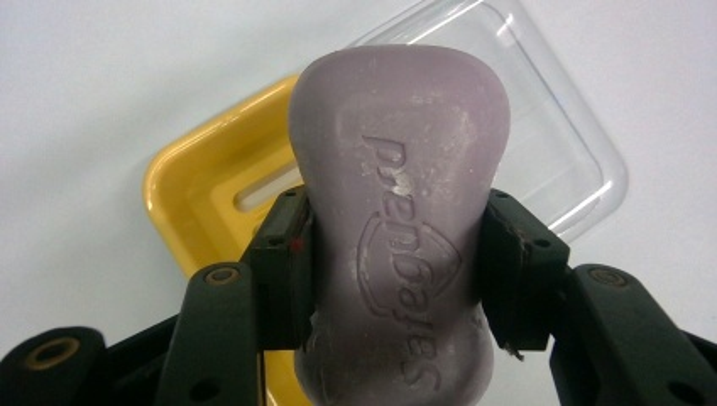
Input: As seen in the photo, which lies farther from the camera: the spot at pixel (249, 137) or the spot at pixel (504, 105)? Tell me briefly.
Output: Farther: the spot at pixel (249, 137)
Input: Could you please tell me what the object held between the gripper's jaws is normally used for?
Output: It is normally used for washing hands or the body.
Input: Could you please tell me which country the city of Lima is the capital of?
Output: Peru.
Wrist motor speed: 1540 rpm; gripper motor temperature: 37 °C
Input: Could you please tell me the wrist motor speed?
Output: The wrist motor speed is 1540 rpm.
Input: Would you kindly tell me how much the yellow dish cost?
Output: I'm afraid the photo can't tell me what the yellow dish cost.
Input: camera to the spot at pixel (303, 117) distance pls
No need to be exact. Answer in a sentence.
Output: It's 8 centimeters away.
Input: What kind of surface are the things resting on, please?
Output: A plain white surface.
